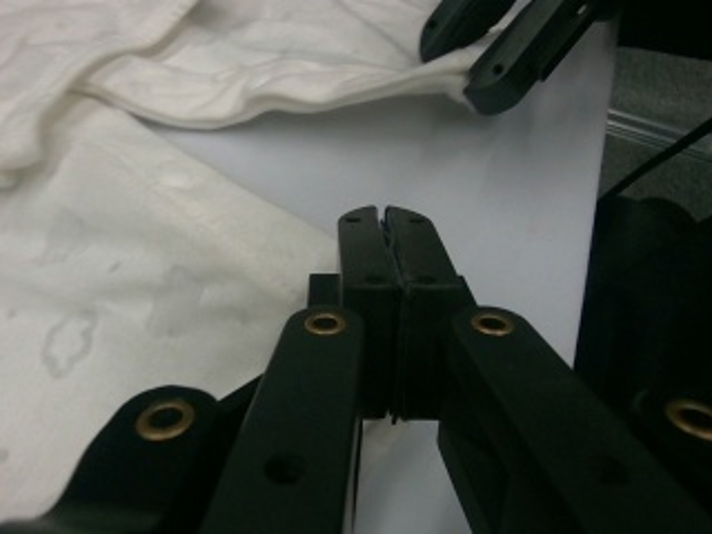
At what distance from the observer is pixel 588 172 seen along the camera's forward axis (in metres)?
0.176

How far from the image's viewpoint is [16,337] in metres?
0.135

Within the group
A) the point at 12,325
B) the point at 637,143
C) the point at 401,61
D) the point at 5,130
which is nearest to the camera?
the point at 12,325

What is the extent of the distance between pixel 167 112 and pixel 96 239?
0.056 meters

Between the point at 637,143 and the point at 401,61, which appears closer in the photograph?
the point at 401,61

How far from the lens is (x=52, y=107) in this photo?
162mm

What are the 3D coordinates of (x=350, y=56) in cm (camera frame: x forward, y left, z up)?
(19.6, 0.2, 8.6)

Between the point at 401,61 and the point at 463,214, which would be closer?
the point at 463,214

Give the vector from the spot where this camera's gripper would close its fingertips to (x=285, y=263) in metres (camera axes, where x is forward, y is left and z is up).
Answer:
(0.031, 0.023, -0.004)

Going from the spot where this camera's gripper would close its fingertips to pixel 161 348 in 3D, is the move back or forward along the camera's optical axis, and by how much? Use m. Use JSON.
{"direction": "forward", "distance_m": 0.023}

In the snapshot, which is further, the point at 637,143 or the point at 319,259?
the point at 637,143

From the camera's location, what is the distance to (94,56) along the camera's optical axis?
0.174 meters

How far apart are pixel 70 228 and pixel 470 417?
0.133m

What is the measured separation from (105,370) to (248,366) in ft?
0.128

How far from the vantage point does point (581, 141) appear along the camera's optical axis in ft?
0.603

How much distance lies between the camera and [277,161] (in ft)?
0.564

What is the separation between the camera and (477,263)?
0.153 meters

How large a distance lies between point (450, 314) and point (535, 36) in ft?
0.340

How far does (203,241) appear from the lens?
0.148 metres

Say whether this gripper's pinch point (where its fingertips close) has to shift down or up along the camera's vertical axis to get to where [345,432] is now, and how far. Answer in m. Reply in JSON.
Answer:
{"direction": "down", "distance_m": 0.024}

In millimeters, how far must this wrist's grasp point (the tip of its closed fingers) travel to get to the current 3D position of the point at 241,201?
66

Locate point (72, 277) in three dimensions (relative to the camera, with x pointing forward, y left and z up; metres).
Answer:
(0.141, 0.084, -0.003)

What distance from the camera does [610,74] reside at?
8.10 inches

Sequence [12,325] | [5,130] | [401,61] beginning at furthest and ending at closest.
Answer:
[401,61] → [5,130] → [12,325]

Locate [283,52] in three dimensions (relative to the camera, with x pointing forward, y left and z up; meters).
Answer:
(0.199, 0.030, 0.089)

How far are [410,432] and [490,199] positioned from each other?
0.086 m
